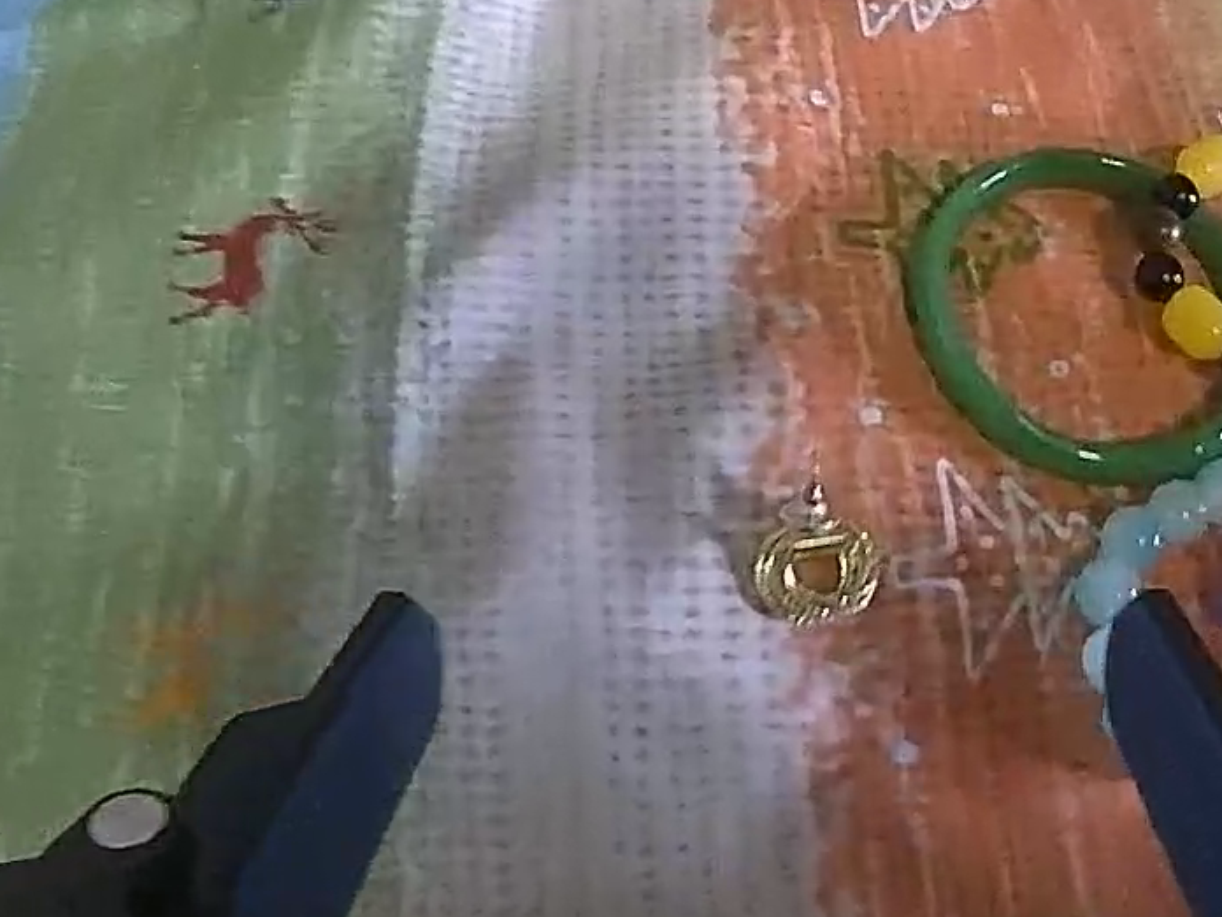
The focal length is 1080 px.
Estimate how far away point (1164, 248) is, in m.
0.202
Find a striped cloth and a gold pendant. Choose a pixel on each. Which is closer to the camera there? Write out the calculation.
Striped cloth: pixel (578, 53), depth ≈ 22.8 cm
Gold pendant: pixel (812, 568), depth ≈ 17.7 cm
Compare the depths: 17.7 < 22.8
Closer to the camera: gold pendant
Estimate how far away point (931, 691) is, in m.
0.168
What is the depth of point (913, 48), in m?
0.235
